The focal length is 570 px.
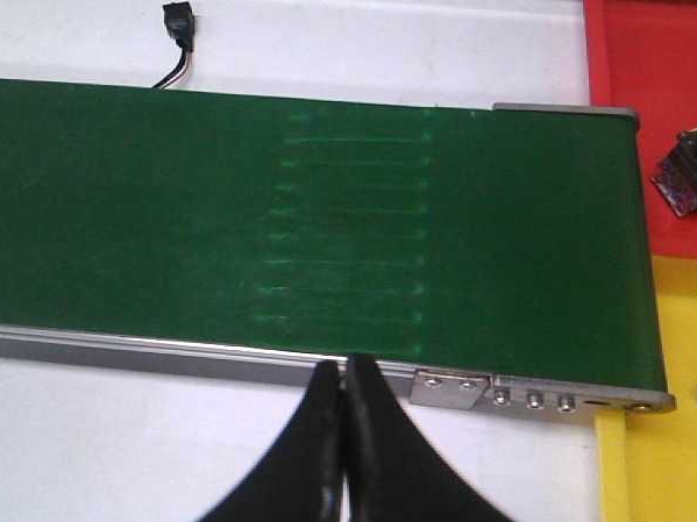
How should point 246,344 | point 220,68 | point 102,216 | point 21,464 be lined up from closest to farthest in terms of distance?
point 246,344, point 102,216, point 21,464, point 220,68

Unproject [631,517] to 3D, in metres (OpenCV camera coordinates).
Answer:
(0.143, 0.130, 0.296)

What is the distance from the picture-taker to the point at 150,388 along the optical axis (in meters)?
0.333

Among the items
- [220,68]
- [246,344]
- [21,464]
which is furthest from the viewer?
[220,68]

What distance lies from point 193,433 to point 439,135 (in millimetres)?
213

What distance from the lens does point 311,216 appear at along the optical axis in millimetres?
295

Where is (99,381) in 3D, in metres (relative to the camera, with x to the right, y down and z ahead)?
(-0.145, 0.070, 0.336)

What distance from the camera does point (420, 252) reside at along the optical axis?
285 mm

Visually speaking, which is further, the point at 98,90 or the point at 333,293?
the point at 98,90

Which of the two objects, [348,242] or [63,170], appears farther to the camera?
[63,170]

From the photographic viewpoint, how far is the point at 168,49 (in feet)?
1.431

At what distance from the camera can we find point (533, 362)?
0.261 m

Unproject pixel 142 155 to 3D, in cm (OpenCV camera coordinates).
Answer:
(-11.3, -5.8, 31.4)

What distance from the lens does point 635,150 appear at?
30.7 cm

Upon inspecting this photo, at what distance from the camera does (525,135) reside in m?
0.310

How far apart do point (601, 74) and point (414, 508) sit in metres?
0.375

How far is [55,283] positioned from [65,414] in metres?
0.090

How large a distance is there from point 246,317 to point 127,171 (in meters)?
0.110

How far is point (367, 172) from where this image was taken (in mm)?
305

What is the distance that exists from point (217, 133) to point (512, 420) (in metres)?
0.228

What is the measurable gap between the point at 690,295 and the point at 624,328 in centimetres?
10.5

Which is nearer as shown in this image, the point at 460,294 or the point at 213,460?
the point at 460,294

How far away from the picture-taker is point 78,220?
29.8cm
